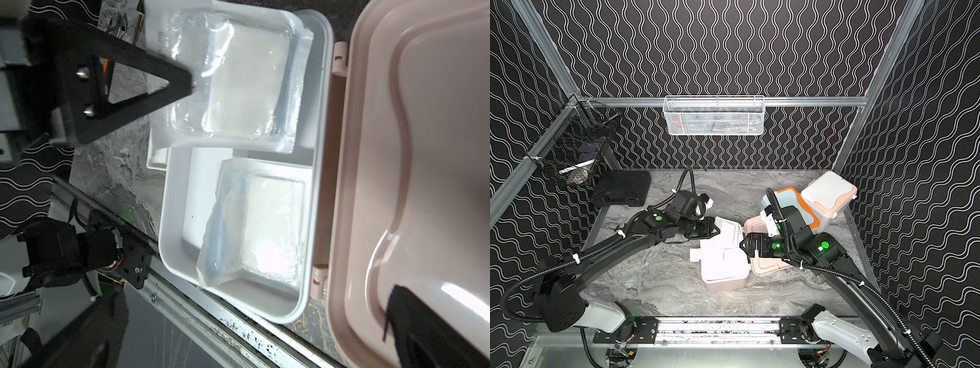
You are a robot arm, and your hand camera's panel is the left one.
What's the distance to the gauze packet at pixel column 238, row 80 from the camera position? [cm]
Estimated at 19.4 cm.

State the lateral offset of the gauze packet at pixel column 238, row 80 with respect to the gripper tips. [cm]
I'd say 1.8 cm to the left.

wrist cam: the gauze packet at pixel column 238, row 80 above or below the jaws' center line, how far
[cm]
I'd say 4.5 cm up.

